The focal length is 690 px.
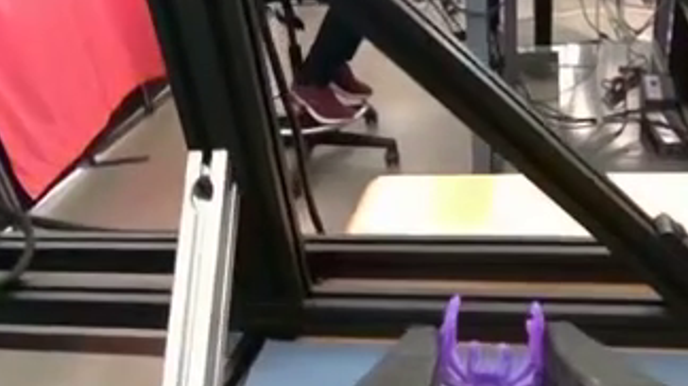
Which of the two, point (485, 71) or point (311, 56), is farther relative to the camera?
point (311, 56)

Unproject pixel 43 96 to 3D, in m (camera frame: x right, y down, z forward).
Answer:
(-1.038, -0.330, 2.575)

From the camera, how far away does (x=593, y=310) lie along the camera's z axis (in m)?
0.326

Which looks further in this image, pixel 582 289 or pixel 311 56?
pixel 311 56

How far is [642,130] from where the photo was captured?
1933 millimetres

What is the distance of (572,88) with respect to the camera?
7.620 feet

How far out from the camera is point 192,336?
0.309 meters

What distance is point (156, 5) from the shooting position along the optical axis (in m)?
0.296

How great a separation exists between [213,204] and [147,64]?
315.4 centimetres

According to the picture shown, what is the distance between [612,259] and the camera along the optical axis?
35.0 cm

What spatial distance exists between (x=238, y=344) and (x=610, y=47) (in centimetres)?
249.1

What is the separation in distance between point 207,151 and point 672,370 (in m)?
0.239

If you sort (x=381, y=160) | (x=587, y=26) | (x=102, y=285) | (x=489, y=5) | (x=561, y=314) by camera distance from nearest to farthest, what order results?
(x=561, y=314) → (x=102, y=285) → (x=489, y=5) → (x=381, y=160) → (x=587, y=26)

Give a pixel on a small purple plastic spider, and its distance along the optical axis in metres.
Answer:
(487, 378), 0.096 metres

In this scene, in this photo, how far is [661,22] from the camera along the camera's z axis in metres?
2.207

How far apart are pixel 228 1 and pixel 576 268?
217mm

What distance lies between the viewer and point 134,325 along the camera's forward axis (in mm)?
394

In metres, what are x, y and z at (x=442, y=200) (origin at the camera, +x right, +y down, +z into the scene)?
(0.069, 0.005, 0.473)
